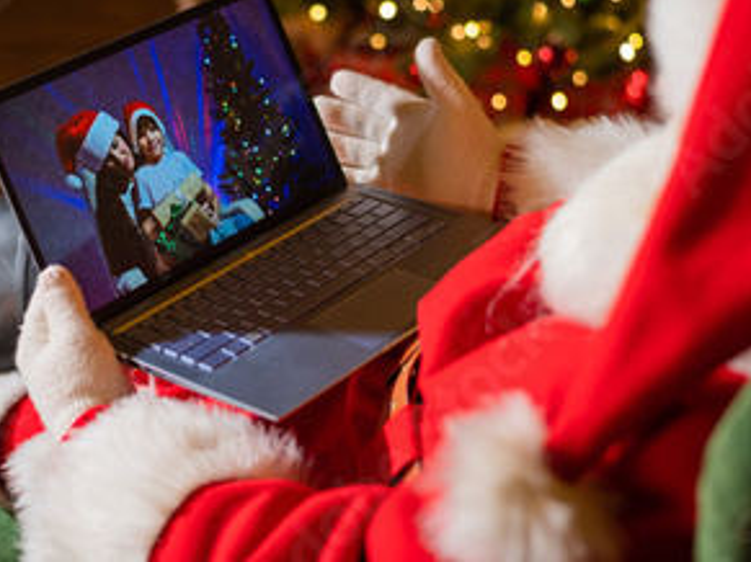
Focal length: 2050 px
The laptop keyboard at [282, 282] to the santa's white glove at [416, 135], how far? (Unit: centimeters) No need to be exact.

20

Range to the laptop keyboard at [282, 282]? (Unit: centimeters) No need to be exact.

154

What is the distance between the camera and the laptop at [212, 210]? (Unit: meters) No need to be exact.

1.58

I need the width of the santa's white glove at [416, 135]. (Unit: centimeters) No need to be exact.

11

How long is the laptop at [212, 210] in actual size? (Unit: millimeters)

341

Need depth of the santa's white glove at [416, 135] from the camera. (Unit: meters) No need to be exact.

1.67

